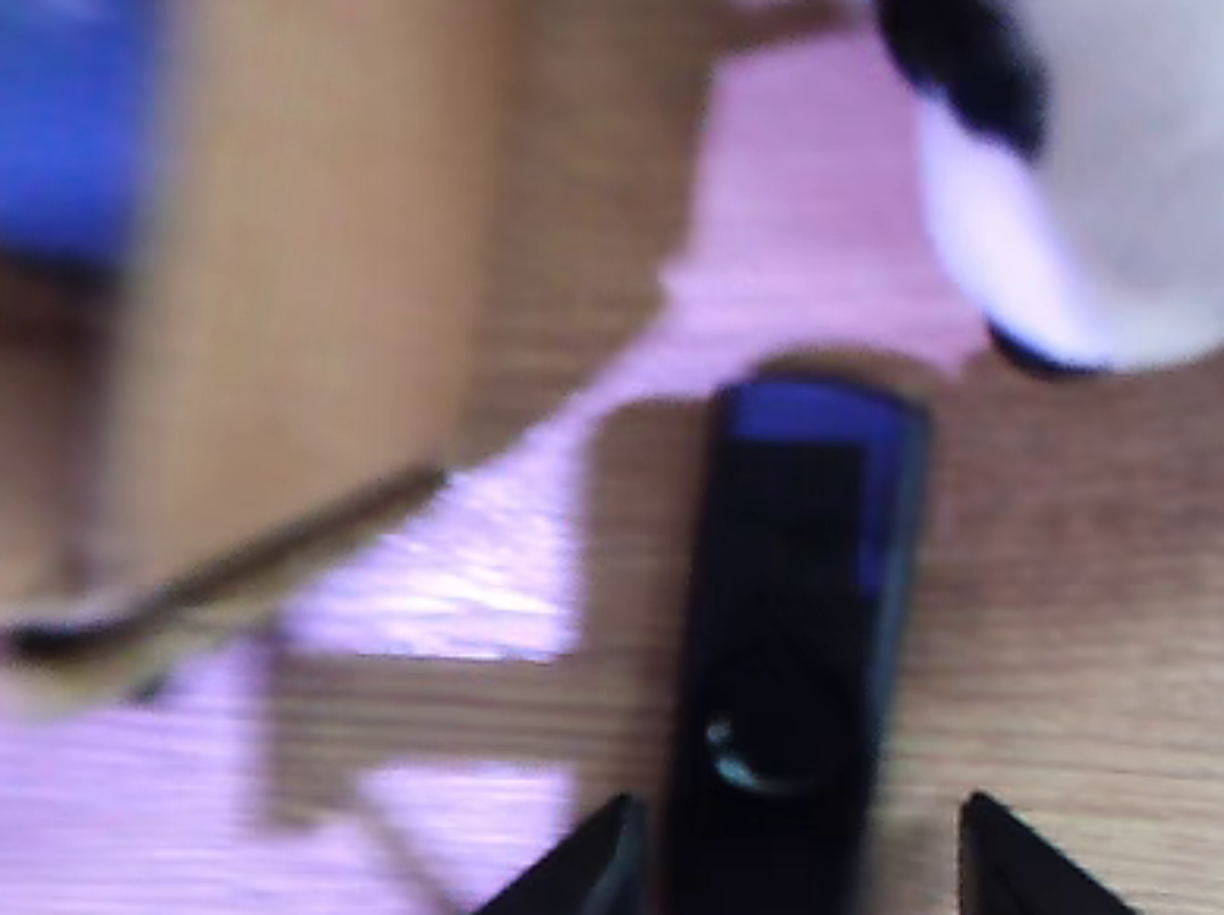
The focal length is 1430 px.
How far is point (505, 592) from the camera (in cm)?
14.0
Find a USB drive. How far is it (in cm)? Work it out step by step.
Position in the image: (785, 724)
Edges: (676, 725), (882, 751)
Apparent size = sqrt((882 - 676)**2 + (751 - 725)**2) = 208 px
Actual size ~ 1.9 cm
Depth = focal length * actual size / apparent size = 1430 * 1.9 / 208 = 13.1 cm
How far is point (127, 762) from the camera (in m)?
0.145
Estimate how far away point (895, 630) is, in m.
0.132
